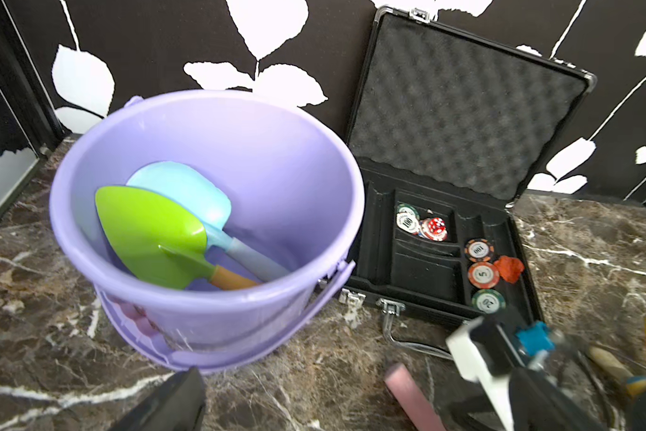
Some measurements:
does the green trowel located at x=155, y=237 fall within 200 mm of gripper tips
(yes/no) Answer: no
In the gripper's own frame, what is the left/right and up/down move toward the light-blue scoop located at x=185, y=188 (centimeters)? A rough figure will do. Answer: left 16 cm / down 3 cm
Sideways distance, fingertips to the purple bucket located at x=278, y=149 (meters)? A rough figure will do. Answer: left 0.08 m
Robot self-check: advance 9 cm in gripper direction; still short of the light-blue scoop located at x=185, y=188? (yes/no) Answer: yes
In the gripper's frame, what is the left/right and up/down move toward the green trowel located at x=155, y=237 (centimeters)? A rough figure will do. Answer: left 17 cm / down 6 cm
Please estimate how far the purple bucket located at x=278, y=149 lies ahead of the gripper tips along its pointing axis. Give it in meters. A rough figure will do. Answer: 0.25 m
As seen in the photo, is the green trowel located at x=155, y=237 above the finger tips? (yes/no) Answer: yes
